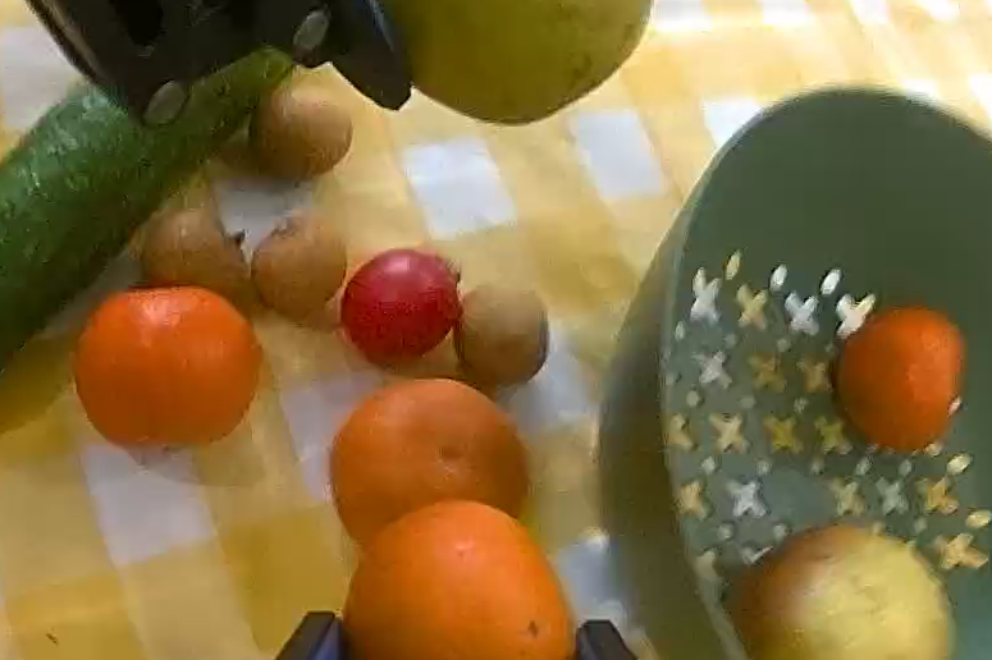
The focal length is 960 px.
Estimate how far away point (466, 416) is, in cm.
22.9
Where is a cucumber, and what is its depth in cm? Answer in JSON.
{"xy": [74, 191], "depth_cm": 21.0}
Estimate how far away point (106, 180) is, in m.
0.214
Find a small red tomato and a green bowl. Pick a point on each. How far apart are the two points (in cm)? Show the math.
Small red tomato: at (401, 301), depth ~ 24.4 cm
Green bowl: at (849, 197), depth ~ 27.4 cm
Difference across the image ~ 14.0 cm
Depth difference = 27.4 - 24.4 = 3.0 cm
Distance = sqrt(difference across the image**2 + depth difference**2) = sqrt(14.0**2 + 3.0**2) = 14.3 cm
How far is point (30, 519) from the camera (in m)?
0.221
